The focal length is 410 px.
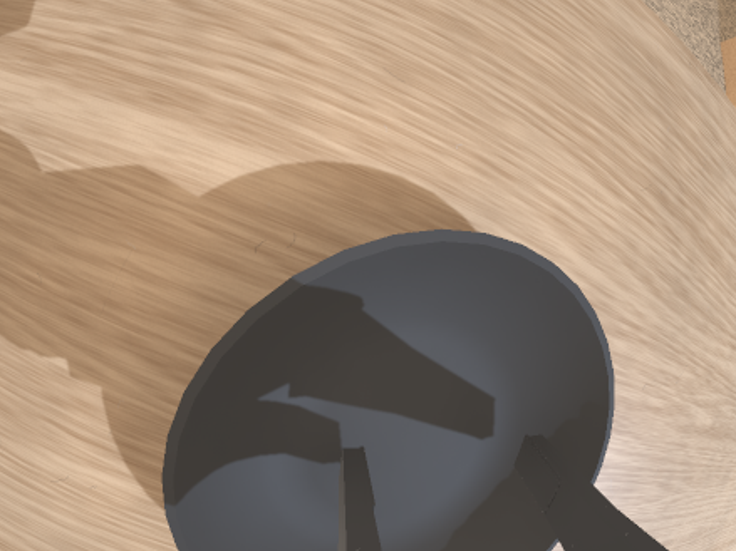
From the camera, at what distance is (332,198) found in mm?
123

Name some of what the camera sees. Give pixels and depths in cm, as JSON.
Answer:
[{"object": "bowl", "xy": [423, 409], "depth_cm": 13.2}]

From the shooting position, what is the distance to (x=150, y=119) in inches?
4.17

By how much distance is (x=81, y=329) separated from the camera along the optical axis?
0.10 meters

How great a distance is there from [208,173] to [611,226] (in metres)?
0.16

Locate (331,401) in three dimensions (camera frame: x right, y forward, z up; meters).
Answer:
(-0.011, 0.123, -0.040)

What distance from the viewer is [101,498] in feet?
0.35

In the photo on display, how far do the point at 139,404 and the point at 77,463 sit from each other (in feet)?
0.12

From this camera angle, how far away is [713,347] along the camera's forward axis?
194 millimetres

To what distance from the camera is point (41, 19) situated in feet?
0.29

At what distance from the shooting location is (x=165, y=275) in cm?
11.1

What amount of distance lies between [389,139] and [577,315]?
0.08m

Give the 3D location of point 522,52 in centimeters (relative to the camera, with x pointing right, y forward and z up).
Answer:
(6.6, 14.0, 8.8)

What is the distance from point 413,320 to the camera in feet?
0.41
